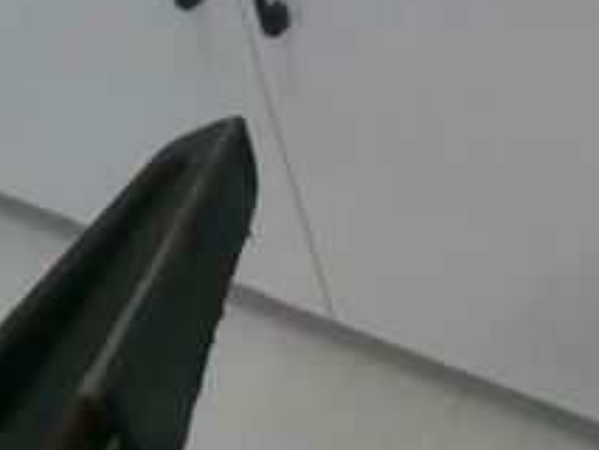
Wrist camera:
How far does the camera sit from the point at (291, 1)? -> Roughly 70.5 cm.
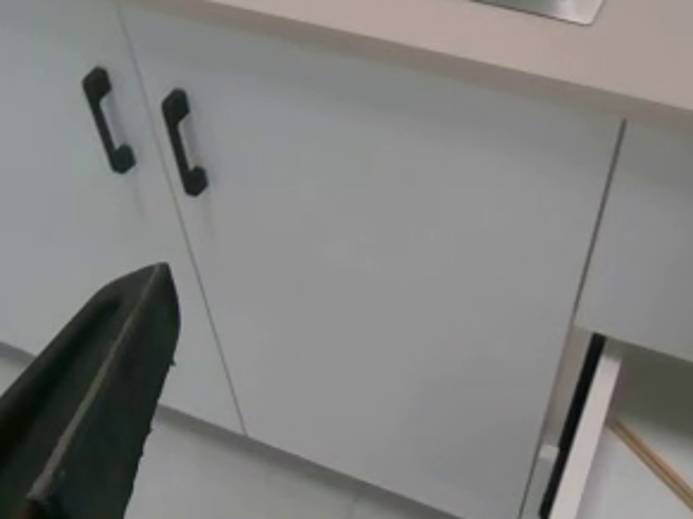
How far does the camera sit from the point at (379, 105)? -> Roughly 58.0 cm.
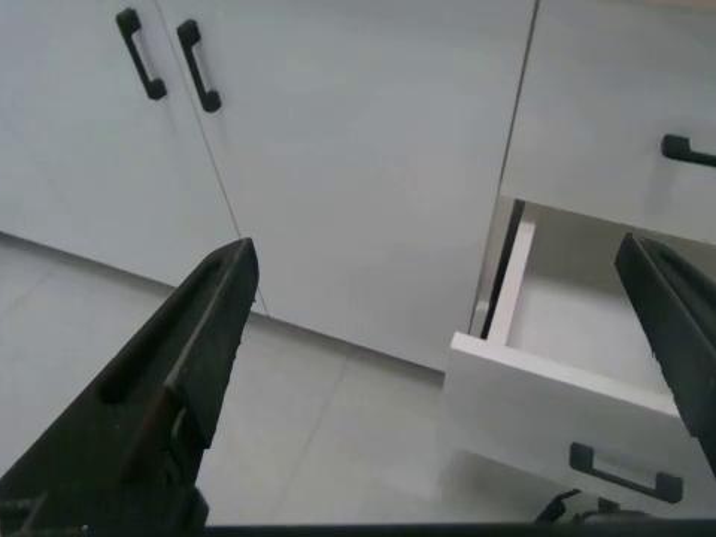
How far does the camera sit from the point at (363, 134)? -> Roughly 55.5 cm.
